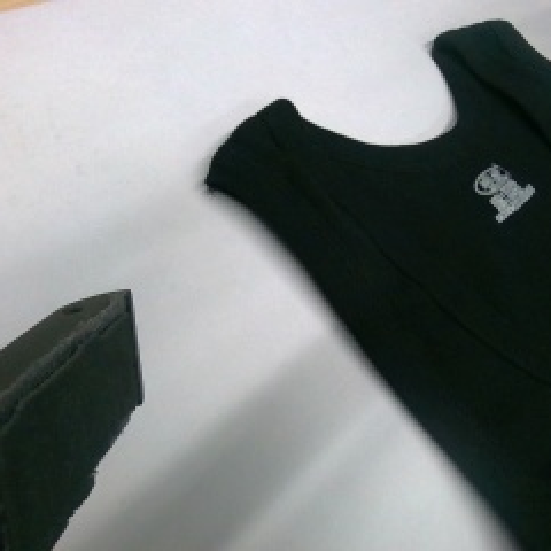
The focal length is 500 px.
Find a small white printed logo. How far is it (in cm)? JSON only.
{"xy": [494, 187], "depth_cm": 22.8}
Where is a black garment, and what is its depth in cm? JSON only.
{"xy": [485, 267], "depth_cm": 20.3}
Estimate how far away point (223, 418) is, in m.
0.151
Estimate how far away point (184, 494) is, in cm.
13.9
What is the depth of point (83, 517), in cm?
13.0
